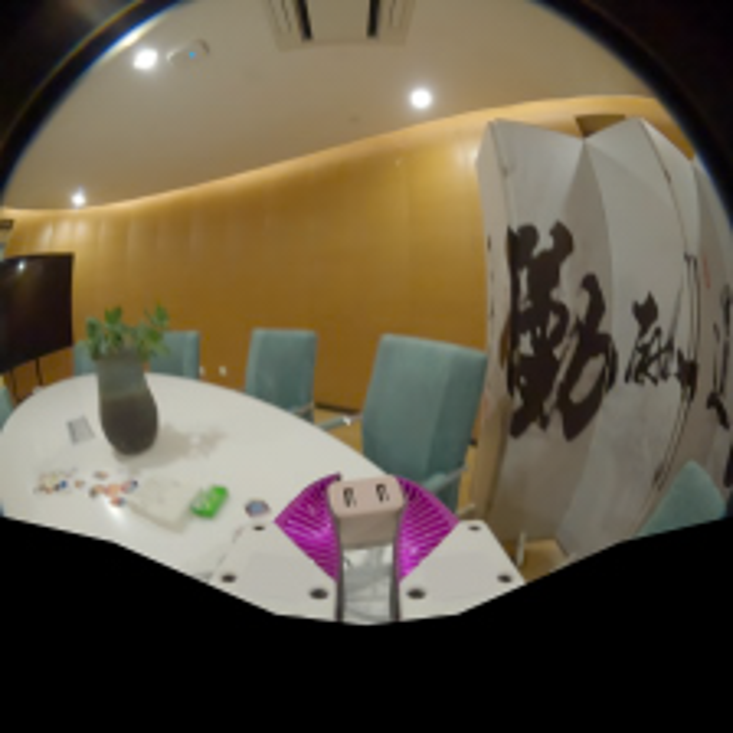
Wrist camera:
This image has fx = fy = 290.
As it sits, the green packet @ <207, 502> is 2.2 cm tall.
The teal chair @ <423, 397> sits 95.3 cm from the camera.
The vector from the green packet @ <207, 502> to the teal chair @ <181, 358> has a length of 157.8 cm.
